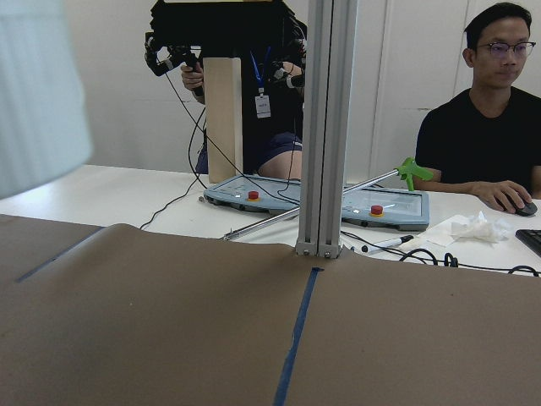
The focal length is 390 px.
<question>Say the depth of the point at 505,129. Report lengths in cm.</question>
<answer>About 130.7 cm</answer>
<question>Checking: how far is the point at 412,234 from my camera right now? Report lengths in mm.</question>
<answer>About 919 mm</answer>
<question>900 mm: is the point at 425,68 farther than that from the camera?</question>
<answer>Yes</answer>
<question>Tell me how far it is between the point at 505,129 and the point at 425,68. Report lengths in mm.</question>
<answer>About 1035 mm</answer>
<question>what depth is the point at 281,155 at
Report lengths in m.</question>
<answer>About 1.470 m</answer>
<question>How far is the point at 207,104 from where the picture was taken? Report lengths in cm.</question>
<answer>About 120.6 cm</answer>
